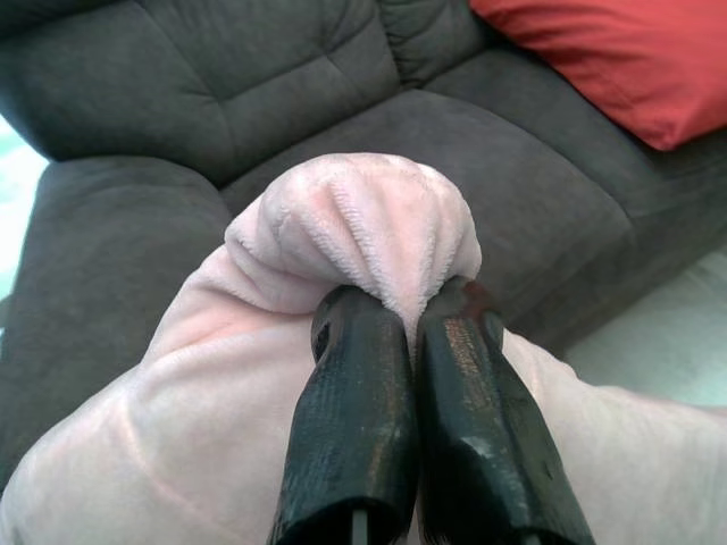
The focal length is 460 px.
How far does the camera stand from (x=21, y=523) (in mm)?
125

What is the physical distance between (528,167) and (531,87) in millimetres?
227

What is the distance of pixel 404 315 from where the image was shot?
7.8 cm

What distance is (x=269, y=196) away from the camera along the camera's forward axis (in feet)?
0.328

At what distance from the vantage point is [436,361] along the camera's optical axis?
6.6cm

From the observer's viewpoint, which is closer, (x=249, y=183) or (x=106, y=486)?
(x=106, y=486)

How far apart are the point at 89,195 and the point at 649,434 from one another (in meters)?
0.715

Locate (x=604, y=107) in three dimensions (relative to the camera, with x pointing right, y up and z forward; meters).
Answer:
(0.358, 0.240, 0.680)

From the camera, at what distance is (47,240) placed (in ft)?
1.887

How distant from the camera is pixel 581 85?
0.726 m

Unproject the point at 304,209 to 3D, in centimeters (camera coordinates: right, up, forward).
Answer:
(-1.2, 1.1, 8.9)

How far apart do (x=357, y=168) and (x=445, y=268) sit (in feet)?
0.089

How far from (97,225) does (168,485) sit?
0.547 m

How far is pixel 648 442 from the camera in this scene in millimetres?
170

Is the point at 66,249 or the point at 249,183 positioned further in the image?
the point at 249,183

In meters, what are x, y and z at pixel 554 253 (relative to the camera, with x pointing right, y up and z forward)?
(0.246, 0.019, 0.591)

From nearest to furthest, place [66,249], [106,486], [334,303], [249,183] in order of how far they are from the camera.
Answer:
[334,303]
[106,486]
[66,249]
[249,183]

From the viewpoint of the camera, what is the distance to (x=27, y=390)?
0.398 m

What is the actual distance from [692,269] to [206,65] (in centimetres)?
105.1

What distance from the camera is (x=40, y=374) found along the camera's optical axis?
1.324 feet

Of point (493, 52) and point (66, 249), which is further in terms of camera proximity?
point (493, 52)

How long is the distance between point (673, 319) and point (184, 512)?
103.2 centimetres

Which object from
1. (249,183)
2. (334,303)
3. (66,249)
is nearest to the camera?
(334,303)
